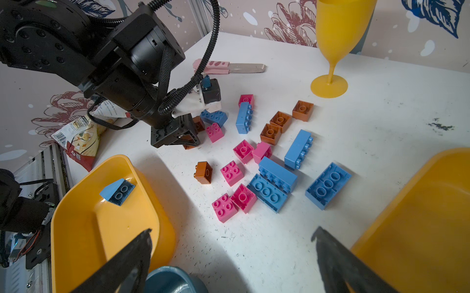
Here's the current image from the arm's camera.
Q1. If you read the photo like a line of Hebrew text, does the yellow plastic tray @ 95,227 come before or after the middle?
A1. after

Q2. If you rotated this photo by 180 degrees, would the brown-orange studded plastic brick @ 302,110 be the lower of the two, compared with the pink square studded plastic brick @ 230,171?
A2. yes

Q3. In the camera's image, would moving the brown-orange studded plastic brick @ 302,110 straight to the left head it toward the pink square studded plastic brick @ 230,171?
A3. yes

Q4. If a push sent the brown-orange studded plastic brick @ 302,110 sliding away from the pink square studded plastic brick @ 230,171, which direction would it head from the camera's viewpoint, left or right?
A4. right

